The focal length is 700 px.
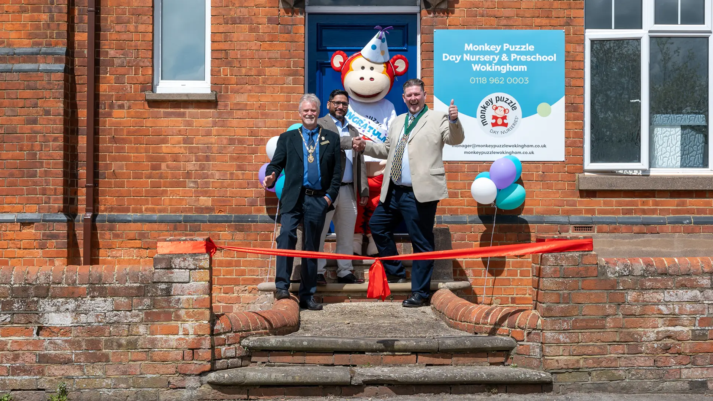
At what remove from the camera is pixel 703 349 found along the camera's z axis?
17.4 feet

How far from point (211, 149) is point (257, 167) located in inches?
21.5

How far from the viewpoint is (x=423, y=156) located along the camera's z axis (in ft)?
21.3

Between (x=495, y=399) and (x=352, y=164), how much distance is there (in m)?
2.82

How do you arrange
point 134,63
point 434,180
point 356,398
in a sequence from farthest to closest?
1. point 134,63
2. point 434,180
3. point 356,398

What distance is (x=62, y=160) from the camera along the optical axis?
7.37 m

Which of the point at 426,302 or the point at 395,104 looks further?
the point at 395,104

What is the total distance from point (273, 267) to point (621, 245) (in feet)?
12.6

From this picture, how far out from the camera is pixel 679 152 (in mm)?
7922

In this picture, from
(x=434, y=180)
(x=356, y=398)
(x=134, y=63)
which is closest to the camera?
(x=356, y=398)

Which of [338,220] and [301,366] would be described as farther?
[338,220]

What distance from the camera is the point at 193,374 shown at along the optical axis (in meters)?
5.13

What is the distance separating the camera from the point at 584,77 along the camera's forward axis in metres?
7.82

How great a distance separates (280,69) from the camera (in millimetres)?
7719

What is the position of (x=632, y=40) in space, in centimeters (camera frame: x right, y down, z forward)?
(312, -181, 788)

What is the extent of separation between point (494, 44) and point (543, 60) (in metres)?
0.57

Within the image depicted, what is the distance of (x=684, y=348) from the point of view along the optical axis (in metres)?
5.29

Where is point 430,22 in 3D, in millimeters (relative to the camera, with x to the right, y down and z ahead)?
(821, -1980, 7766)

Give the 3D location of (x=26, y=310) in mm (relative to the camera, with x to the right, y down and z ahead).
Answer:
(-2409, 803, 5082)

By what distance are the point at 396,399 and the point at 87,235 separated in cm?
419

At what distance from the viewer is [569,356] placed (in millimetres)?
5203

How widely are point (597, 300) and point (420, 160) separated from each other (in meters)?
2.08
